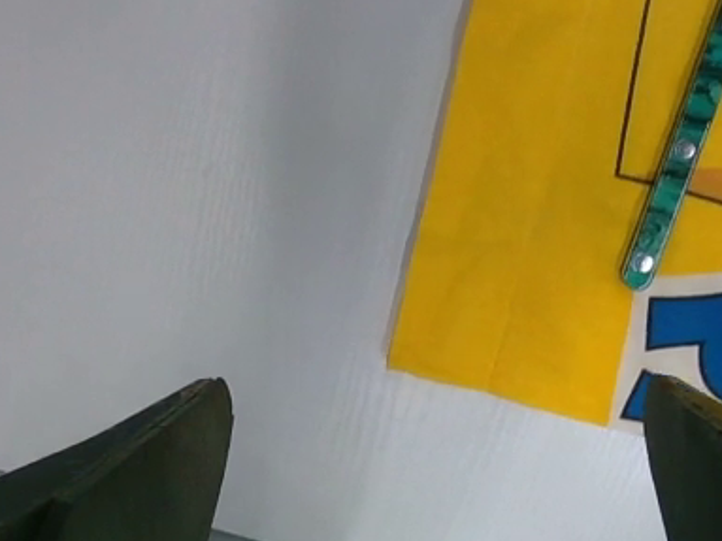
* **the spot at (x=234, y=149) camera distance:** 30.1cm
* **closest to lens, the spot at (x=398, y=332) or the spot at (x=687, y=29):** The spot at (x=687, y=29)
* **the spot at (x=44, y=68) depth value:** 30.5cm
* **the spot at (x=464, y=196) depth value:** 29.1cm
